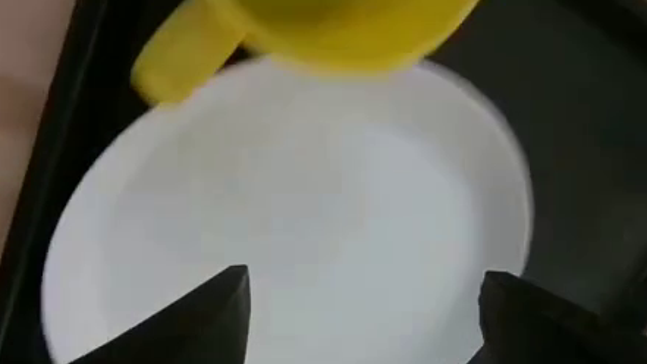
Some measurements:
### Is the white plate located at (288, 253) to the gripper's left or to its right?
Pretty sure it's left.

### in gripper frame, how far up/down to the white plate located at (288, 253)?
It's 7.3 centimeters down in the gripper's frame.

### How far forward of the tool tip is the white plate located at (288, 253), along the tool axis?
About 17.0 centimeters, forward only.

